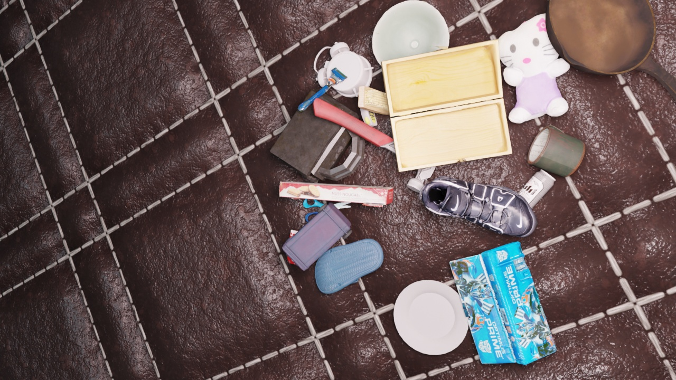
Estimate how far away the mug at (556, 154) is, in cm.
100.4
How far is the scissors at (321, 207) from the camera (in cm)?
123.1
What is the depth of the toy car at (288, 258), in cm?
125.5
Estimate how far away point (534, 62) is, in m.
0.972
